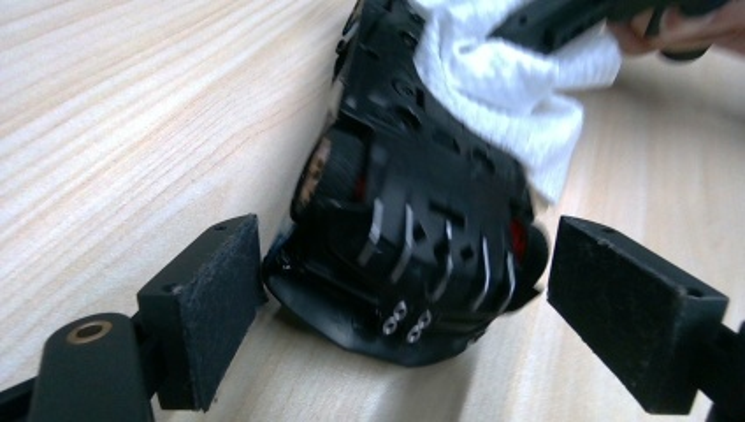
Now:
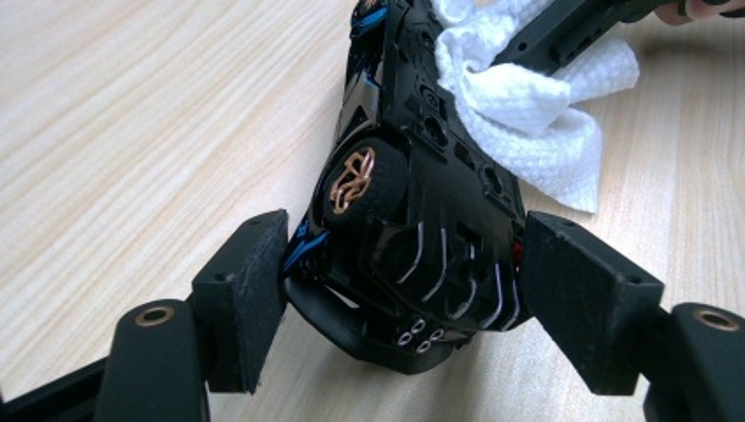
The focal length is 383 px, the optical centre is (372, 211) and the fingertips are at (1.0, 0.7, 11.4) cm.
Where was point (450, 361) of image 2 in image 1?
[460, 357]
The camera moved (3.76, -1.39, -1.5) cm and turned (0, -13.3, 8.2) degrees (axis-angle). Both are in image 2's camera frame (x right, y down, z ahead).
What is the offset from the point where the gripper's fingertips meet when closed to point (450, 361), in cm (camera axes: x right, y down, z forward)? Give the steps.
Match in image 1: (460, 357)
Lens distortion: small
Without the rotation = (460, 357) rotated by (0, 13.3, -8.2) degrees = (583, 349)
Parallax in x = 583 - 450 = 133 px
Pixels from centre = 583 - 372 = 211 px
Depth = (focal length * move right - pixels from centre * move ahead) / parallax = (383 * 3.76 - 211 * (-1.5)) / 133 = (1440.08 - (-316.5)) / 133 = 1756.58 / 133 = 13.2 cm
Right of the camera = (x - centre x) * depth / focal length = (450 - 372) * 13.2 / 383 = 2.7 cm
Down from the camera = (y - centre y) * depth / focal length = (361 - 211) * 13.2 / 383 = 5.2 cm
Offset = (right, down, depth) - fingertips = (2.7, 5.2, 13.2) - (1.0, 0.7, 11.4) = (1.7, 4.5, 1.8) cm
Is that point where the fingertips would close? no
